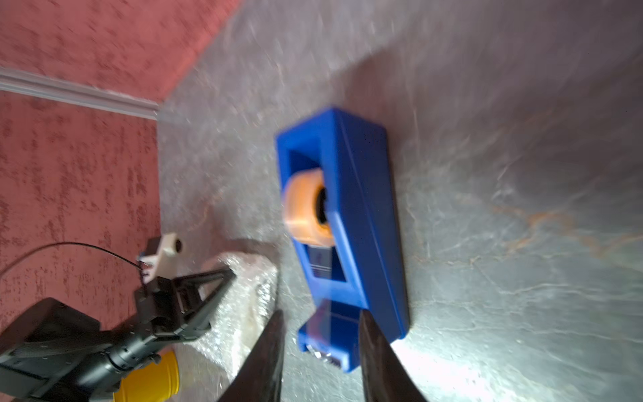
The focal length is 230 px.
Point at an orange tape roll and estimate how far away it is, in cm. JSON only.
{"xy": [304, 194], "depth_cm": 13.5}
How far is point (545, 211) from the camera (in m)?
0.121
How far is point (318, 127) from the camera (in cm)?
13.9
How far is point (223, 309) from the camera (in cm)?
31.6
